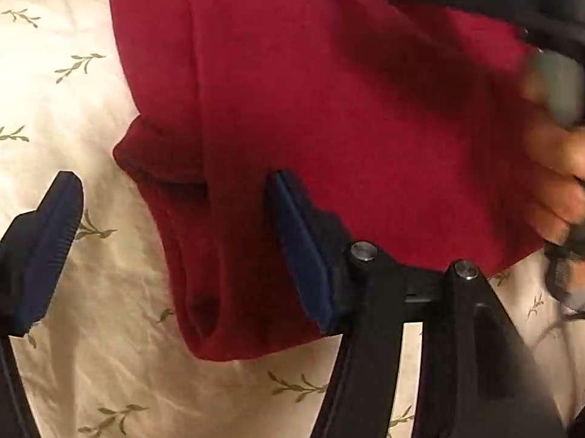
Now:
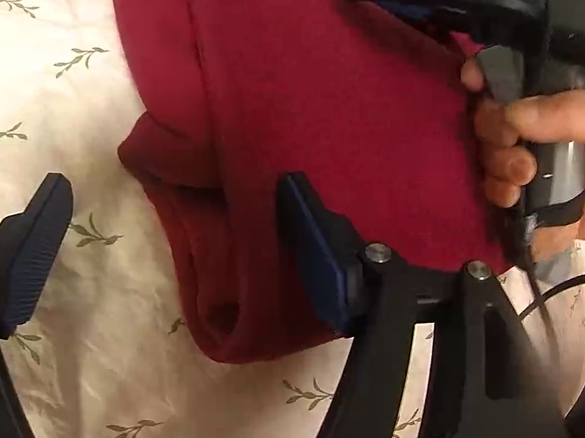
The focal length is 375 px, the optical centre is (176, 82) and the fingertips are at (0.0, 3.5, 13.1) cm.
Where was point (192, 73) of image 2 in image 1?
[185, 75]
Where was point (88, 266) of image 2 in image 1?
[83, 256]
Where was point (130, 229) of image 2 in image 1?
[123, 223]
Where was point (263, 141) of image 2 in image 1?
[252, 139]
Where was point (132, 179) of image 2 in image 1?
[126, 177]
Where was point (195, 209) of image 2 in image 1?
[184, 205]
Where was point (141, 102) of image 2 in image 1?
[135, 104]
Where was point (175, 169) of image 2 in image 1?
[166, 167]
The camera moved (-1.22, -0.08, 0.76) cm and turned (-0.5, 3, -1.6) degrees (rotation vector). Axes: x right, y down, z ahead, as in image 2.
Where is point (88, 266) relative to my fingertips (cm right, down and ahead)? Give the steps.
In image 1: (83, 256)
Lens distortion: noticeable, but triangulation still works here
Corrected for the turn = (83, 256) rotated by (0.5, -3, 1.6) degrees = (57, 252)
Shift in x = 57 - 88 = -31 px
Pixels from centre = 57 - 176 = -119 px
Depth = (focal length * move right - pixels from centre * move ahead) / shift = (375 * (-1.22) - (-119) * 0.76) / (-31) = (-457.5 - (-90.44)) / (-31) = -367.06 / (-31) = 11.8 cm
Right of the camera ~ -3.1 cm
Down from the camera ~ 6.4 cm
From the fingertips = (right, down, depth) - fingertips = (-3.1, 6.4, 11.8) - (0.0, 3.5, 13.1) = (-3.1, 2.9, -1.3) cm
Would the fingertips close on that exact spot? no
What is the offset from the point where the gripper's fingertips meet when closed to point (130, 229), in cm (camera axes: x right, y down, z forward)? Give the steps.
In image 1: (123, 223)
Lens distortion: small
Corrected for the turn = (123, 223) rotated by (0.5, -3, 1.6) degrees = (99, 219)
Shift in x = 99 - 130 = -31 px
Pixels from centre = 99 - 176 = -77 px
Depth = (focal length * move right - pixels from centre * move ahead) / shift = (375 * (-1.22) - (-77) * 0.76) / (-31) = (-457.5 - (-58.52)) / (-31) = -398.98 / (-31) = 12.9 cm
Right of the camera ~ -1.7 cm
Down from the camera ~ 5.4 cm
From the fingertips = (right, down, depth) - fingertips = (-1.7, 5.4, 12.9) - (0.0, 3.5, 13.1) = (-1.7, 1.9, -0.2) cm
Would the fingertips close on that exact spot? maybe
